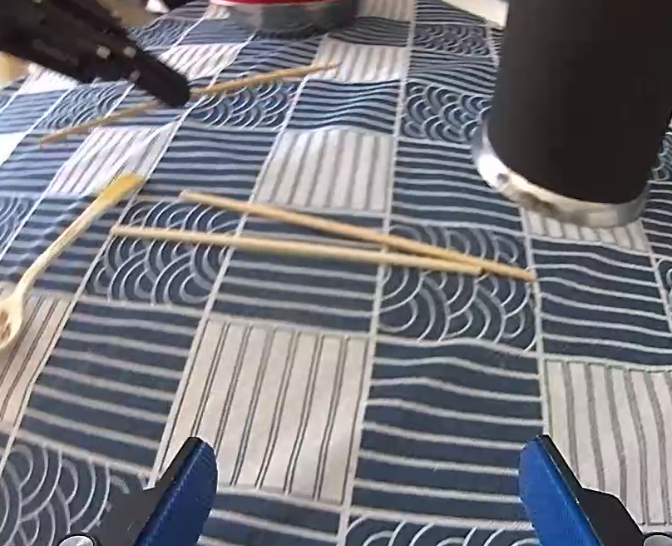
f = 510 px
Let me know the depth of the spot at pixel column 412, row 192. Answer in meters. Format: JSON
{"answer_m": 0.277}

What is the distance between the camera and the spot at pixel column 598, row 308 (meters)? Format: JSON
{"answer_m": 0.220}

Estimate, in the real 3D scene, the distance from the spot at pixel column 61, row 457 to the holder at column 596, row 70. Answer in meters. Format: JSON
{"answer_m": 0.288}

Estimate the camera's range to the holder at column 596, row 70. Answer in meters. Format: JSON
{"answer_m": 0.202}

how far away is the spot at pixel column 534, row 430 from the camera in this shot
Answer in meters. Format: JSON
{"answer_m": 0.181}

